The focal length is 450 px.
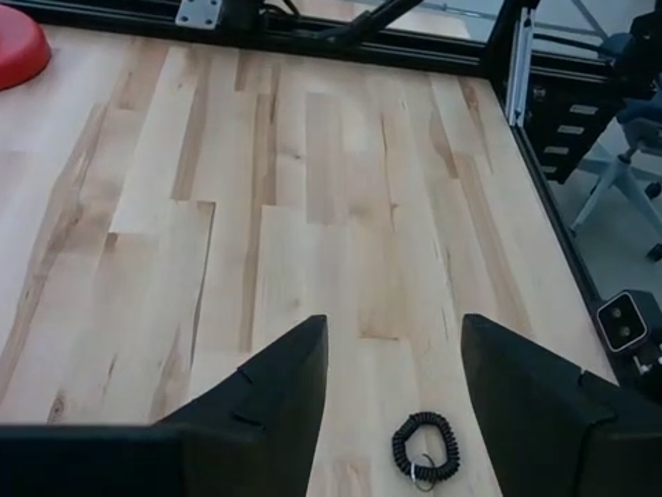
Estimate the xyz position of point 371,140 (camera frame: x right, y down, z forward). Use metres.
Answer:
(0.049, -0.129, 0.531)

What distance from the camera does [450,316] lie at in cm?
39.5

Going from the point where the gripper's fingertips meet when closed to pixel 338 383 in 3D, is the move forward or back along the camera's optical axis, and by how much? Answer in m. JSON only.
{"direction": "forward", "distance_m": 0.237}

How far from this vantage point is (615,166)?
1.670 meters

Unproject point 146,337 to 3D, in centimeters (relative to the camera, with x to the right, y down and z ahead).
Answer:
(-14.0, 6.8, 34.9)

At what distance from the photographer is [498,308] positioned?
0.407 metres

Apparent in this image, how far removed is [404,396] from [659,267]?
1791 mm

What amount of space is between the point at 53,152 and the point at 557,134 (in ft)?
2.338

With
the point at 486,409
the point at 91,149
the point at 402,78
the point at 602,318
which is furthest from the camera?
the point at 402,78

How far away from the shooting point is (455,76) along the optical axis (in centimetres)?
64.6

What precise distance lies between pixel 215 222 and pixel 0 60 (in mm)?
301

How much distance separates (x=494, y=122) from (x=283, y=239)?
13.86 inches

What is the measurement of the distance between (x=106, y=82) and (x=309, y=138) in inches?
9.53

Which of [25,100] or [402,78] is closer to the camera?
[25,100]

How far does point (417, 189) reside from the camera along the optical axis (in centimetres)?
49.0

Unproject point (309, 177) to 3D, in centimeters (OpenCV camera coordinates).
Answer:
(-2.2, -7.5, 47.8)

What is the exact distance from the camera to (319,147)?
20.05 inches

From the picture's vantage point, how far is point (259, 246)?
1.360ft

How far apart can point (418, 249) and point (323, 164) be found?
0.143 meters

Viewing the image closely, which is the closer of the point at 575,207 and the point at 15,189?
the point at 15,189

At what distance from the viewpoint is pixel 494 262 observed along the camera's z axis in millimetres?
440

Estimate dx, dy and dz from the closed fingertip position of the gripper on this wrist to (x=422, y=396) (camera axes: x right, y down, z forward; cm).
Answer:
(5.6, 9.7, 23.9)

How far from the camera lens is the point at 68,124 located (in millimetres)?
477

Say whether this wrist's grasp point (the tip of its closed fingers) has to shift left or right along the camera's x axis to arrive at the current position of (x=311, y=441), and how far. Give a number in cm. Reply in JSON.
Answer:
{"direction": "left", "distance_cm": 2.1}

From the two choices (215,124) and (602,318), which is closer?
(602,318)

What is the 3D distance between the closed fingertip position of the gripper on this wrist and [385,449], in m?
0.247

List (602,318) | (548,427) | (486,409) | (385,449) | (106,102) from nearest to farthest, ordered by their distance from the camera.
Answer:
(548,427), (486,409), (385,449), (602,318), (106,102)
